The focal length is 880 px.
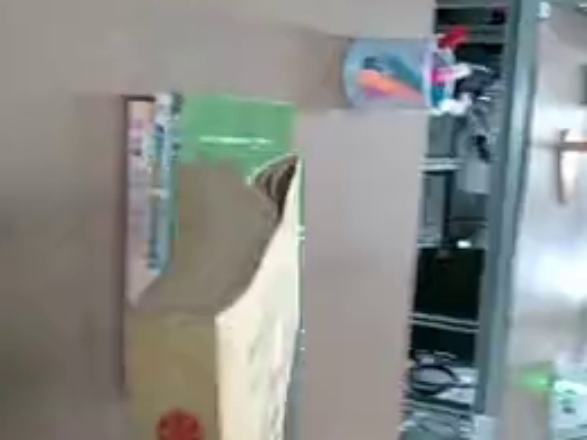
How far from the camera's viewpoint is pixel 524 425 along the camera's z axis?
217.1cm

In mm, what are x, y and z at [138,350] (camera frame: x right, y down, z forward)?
(-16, 14, 90)

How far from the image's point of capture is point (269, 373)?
123 millimetres

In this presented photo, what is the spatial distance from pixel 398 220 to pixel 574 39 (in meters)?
1.160

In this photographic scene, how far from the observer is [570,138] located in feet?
7.432

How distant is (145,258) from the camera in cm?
69.1

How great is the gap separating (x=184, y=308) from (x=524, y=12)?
6.152 feet

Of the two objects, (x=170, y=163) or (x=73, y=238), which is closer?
(x=73, y=238)

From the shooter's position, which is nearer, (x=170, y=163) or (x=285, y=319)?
(x=285, y=319)

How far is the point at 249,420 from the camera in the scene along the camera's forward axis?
0.106 metres

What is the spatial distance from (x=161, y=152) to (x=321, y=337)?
42.5cm

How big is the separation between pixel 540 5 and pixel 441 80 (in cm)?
94.8

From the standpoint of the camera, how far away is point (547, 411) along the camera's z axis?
7.945 ft

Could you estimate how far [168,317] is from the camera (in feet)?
0.293

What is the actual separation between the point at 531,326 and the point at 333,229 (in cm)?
122.5

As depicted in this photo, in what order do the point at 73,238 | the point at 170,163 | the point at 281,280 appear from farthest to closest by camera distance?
the point at 170,163 > the point at 73,238 > the point at 281,280

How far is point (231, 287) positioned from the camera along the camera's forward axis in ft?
0.314

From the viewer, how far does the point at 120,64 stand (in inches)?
26.40

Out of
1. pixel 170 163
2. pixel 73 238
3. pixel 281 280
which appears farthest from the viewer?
pixel 170 163

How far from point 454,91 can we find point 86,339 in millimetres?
571

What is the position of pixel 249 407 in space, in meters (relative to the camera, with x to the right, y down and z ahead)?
(-0.005, 0.023, 0.105)

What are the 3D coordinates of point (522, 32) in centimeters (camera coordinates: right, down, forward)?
(46.6, -37.7, 185.2)
